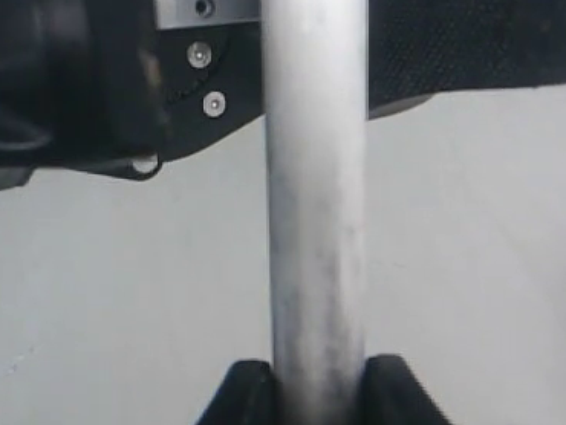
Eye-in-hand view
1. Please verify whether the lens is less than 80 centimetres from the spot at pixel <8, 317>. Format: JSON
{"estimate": true}
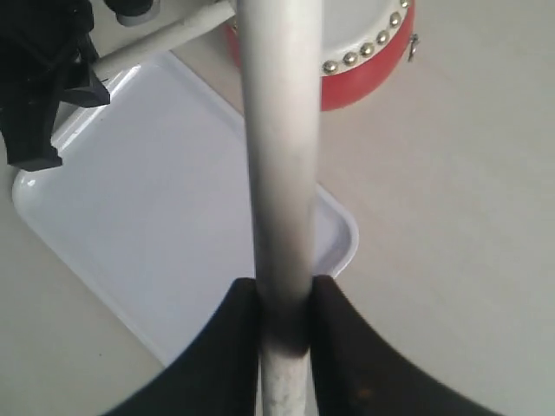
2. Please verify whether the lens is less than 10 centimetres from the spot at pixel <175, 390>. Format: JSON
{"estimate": true}
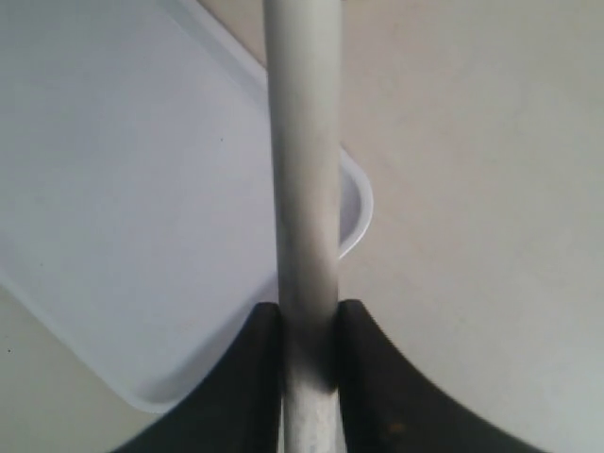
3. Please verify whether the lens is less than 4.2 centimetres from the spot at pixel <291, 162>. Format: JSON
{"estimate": false}
